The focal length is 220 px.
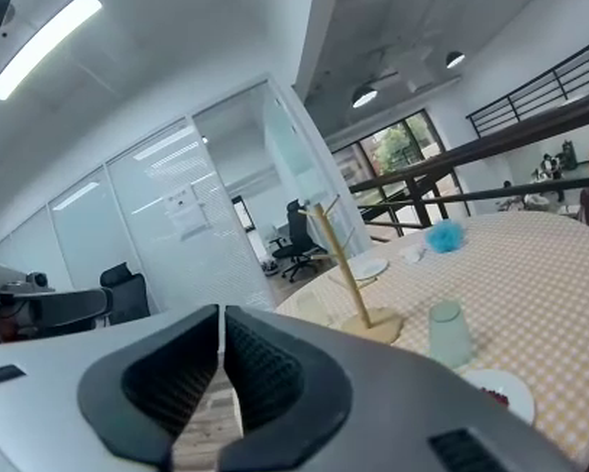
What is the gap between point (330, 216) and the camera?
2398 mm

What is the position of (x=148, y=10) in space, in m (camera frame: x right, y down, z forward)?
(-1.338, -2.363, 1.196)

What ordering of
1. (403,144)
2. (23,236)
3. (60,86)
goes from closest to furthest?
(60,86)
(23,236)
(403,144)

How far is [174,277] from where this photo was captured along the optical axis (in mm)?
1972

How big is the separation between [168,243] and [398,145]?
6.40 metres

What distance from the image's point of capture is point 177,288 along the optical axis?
1.99m

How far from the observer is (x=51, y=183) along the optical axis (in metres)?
1.57

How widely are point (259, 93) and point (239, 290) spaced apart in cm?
208.7

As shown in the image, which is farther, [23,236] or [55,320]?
[23,236]

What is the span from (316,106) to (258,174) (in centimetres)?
203.7

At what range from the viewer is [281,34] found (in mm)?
1513

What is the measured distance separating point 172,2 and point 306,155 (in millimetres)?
2253

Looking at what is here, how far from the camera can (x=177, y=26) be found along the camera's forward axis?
1621 mm

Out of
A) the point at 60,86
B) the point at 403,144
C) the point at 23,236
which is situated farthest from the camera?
the point at 403,144

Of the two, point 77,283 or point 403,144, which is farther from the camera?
point 403,144

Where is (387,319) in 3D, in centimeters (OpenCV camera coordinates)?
(23.4, 20.5, 55.2)

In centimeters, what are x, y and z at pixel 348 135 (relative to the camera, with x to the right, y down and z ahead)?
(136.7, -232.4, 502.1)

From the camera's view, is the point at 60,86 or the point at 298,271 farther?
the point at 298,271

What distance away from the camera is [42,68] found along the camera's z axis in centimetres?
88.2

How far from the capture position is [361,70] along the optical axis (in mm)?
4308

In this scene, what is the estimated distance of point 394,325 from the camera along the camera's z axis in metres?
0.52

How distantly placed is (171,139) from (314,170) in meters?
1.49

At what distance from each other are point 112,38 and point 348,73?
15.531 ft
